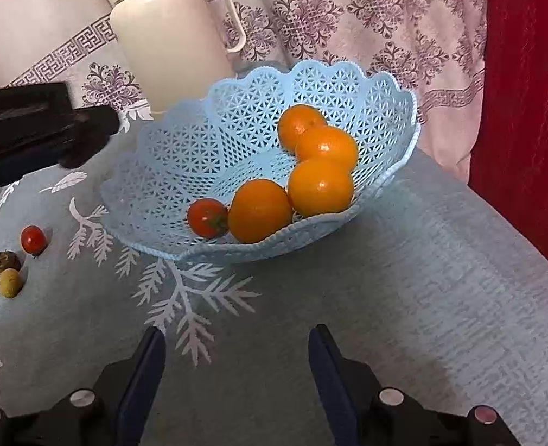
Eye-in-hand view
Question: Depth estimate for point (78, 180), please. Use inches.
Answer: It's 14.4in away.

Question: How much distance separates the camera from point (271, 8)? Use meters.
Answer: I'd estimate 0.526m.

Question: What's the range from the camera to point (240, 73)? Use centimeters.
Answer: Estimated at 47.6cm.

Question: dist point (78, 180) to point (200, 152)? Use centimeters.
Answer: About 19.9cm, straight-line.

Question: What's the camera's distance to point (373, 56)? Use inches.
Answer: Close to 26.0in.

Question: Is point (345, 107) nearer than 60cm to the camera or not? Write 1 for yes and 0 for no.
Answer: 1

